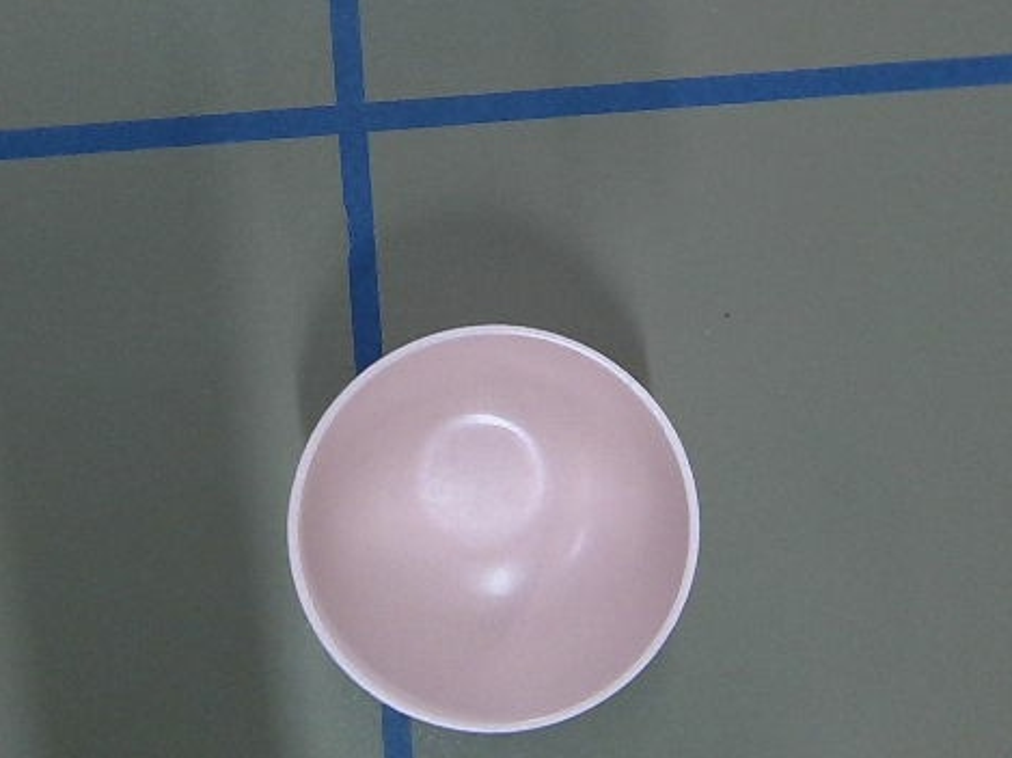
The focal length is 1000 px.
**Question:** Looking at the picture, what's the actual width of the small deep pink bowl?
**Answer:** 12.3 centimetres.

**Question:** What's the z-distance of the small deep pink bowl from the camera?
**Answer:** 35.1 centimetres.

